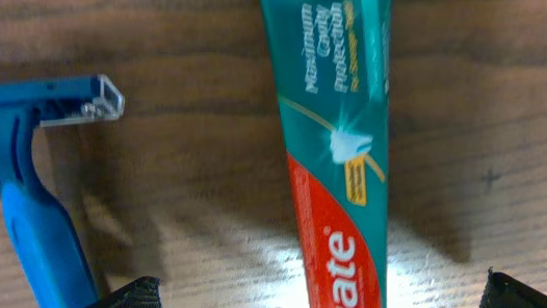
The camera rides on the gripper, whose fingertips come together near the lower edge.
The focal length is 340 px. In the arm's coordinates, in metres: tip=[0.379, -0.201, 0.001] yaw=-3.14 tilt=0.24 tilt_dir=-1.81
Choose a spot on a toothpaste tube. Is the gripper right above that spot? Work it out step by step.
Toothpaste tube: pixel (326, 20)
Where the gripper would land: (312, 293)
Offset right in the image: about 0.001 m
Offset up in the image: about 0.071 m
Image right, in the arm's axes = (cos(yaw), sin(yaw)) = (cos(-3.14), sin(-3.14)) = (-1.000, -0.002)
Image up, in the arm's axes = (-sin(yaw), cos(yaw)) = (0.002, -1.000)
Move = offset right * image right + offset up * image up = 0.001 * (-1.000, -0.002) + 0.071 * (0.002, -1.000) = (-0.001, -0.071) m
New position = tip + move = (0.379, -0.201) + (-0.001, -0.071) = (0.378, -0.272) m
Length of the move = sqrt((-0.001)^2 + (-0.071)^2) = 0.071 m
Lined up (within 0.02 m)? 0.071 >= 0.02, so no
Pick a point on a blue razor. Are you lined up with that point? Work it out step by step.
Blue razor: pixel (25, 105)
Where the gripper would land: (312, 293)
Offset right in the image: about -0.068 m
Offset up in the image: about 0.051 m
Image right, in the arm's axes = (cos(yaw), sin(yaw)) = (cos(-3.14), sin(-3.14)) = (-1.000, -0.002)
Image up, in the arm's axes = (-sin(yaw), cos(yaw)) = (0.002, -1.000)
Move = offset right * image right + offset up * image up = -0.068 * (-1.000, -0.002) + 0.051 * (0.002, -1.000) = (0.068, -0.051) m
New position = tip + move = (0.379, -0.201) + (0.068, -0.051) = (0.447, -0.252) m
Length of the move = sqrt(0.068^2 + (-0.051)^2) = 0.085 m
Lined up (within 0.02 m)? 0.085 >= 0.02, so no
